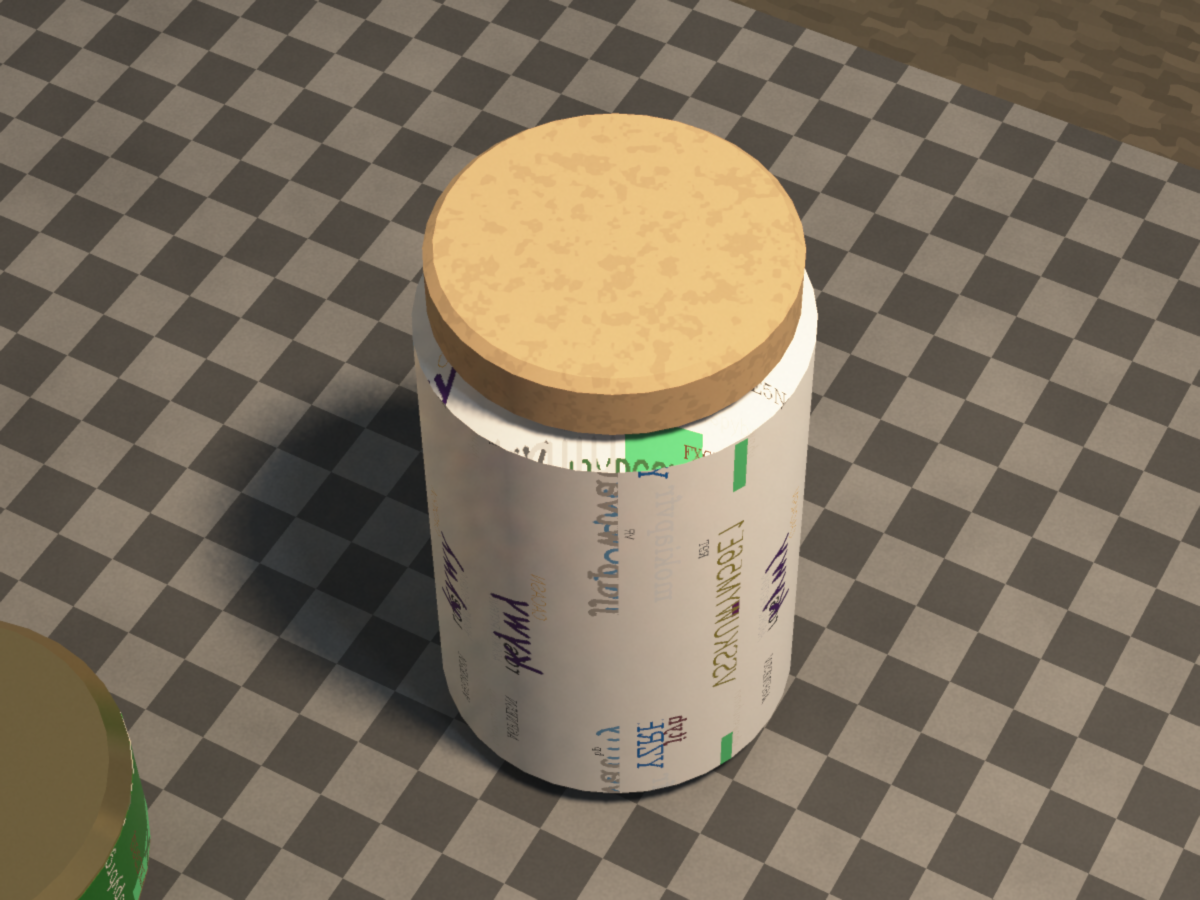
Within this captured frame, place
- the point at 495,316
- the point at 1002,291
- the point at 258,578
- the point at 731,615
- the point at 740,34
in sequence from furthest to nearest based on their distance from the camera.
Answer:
1. the point at 740,34
2. the point at 1002,291
3. the point at 258,578
4. the point at 731,615
5. the point at 495,316

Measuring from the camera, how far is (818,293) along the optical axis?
67.2 cm

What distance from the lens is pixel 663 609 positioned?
52.7 cm

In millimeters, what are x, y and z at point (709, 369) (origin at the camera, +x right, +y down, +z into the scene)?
(19, -14, 483)

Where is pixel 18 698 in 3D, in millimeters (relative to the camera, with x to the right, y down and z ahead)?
(-117, 50, 557)

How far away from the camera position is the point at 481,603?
0.542 meters

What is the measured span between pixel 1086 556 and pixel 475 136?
0.195 metres

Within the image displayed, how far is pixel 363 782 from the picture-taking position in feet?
1.920

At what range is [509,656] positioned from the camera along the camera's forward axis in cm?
54.9

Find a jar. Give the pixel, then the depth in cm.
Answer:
(615, 446), 49.2 cm

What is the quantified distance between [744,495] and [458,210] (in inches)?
2.93

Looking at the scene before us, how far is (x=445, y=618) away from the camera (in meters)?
0.568

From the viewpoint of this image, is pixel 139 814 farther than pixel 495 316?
Yes

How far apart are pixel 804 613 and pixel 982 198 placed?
5.38 inches

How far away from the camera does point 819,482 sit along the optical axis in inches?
25.00

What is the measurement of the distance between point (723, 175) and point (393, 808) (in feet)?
0.520

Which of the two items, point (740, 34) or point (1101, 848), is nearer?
point (1101, 848)

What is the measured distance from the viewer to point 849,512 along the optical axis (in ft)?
2.065
